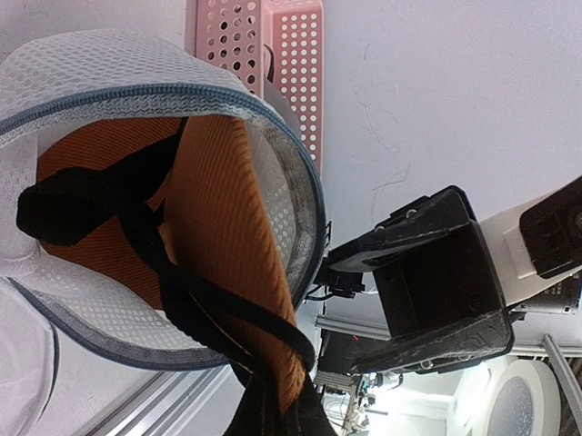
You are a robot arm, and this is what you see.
### Estimate how far from the lens the spot at pixel x=53, y=389 is. Use cm.
16.4

### What's the depth of the spot at pixel x=198, y=185 in this frame (cm)?
9.7

### Let me know the depth of the spot at pixel x=505, y=127. Use cm.
59.7

### How far back from the lens is the spot at pixel x=242, y=282 (cm)?
8.4

### At what distance from the camera does the spot at pixel x=233, y=182 appear (cm)?
8.7

### How far into the scene is the spot at pixel x=446, y=283, counting from the camera (cm)?
15.0

### How far away from the viewer does the spot at pixel x=487, y=273 sit (cm)?
13.3

